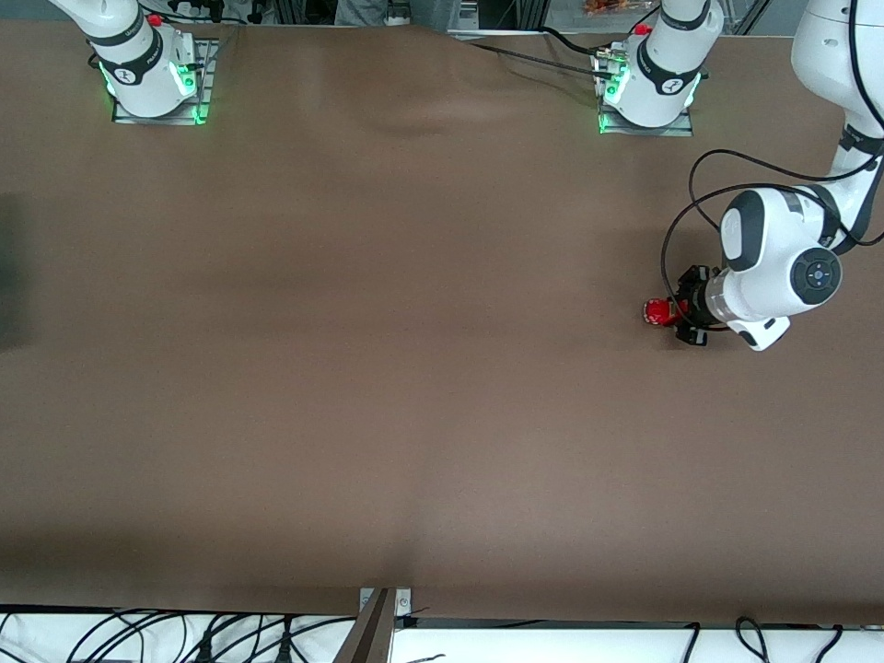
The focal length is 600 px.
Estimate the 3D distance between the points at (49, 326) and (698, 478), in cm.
118.6
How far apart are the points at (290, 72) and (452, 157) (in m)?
0.404
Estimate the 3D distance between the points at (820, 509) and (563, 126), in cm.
84.4
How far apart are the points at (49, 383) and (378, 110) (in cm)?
82.1
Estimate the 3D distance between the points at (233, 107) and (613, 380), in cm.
94.0
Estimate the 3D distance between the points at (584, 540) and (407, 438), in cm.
33.5
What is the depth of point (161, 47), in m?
1.171
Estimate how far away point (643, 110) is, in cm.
121.2
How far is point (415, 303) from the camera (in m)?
1.121
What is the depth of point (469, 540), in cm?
99.2
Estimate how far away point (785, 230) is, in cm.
73.9
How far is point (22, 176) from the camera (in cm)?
121.6
